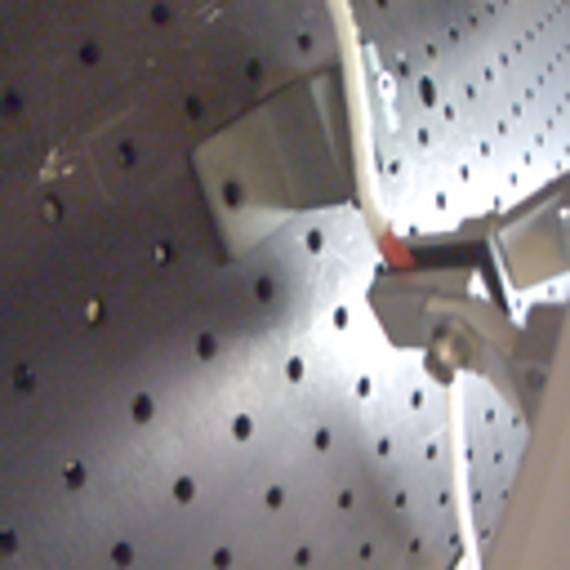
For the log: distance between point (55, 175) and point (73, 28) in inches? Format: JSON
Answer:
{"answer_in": 1.3}
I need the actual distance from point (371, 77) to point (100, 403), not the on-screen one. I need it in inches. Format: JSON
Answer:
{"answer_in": 4.5}
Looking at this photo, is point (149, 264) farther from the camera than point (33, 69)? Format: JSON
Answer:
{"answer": true}
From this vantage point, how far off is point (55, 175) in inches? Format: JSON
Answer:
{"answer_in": 4.6}
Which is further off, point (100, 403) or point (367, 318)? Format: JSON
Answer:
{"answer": "point (367, 318)"}
